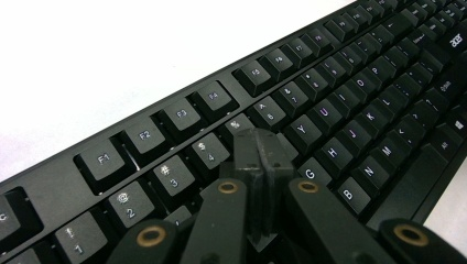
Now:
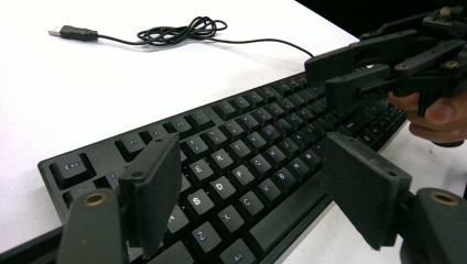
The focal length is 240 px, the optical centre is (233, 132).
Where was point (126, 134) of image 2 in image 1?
[89, 142]
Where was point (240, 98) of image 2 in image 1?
[277, 52]
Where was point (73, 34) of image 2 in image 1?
out of view
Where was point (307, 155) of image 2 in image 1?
[385, 150]
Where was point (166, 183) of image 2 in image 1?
on the gripper
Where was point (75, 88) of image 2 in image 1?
[17, 49]
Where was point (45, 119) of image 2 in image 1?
out of view
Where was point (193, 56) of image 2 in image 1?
out of view
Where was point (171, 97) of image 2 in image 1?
[168, 53]
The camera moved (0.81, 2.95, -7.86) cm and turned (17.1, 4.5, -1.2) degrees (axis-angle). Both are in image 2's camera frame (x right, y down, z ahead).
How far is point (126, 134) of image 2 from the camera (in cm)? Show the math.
Match in image 1: (89, 142)
Lens distortion: small
With the camera's turn undone = (89, 142) rotated by (-17.1, -4.5, 1.2) degrees = (51, 216)
Shift in y = 216 - 134 = 82 px
Pixels from centre = 216 - 132 = 84 px
Depth = (focal length * move down - pixels from centre * move ahead) / shift = (240 * 2.95 - 84 * (-7.86)) / 82 = (708 - (-660.24)) / 82 = 1368.24 / 82 = 16.7 cm
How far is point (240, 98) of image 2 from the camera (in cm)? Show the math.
Match in image 1: (277, 52)
Lens distortion: small
With the camera's turn undone = (277, 52) rotated by (-17.1, -4.5, 1.2) degrees = (257, 128)
Shift in y = 128 - 98 = 30 px
Pixels from centre = 128 - 132 = -4 px
Depth = (focal length * move down - pixels from centre * move ahead) / shift = (240 * 2.95 - (-4) * (-7.86)) / 30 = (708 - 31.44) / 30 = 676.56 / 30 = 22.6 cm
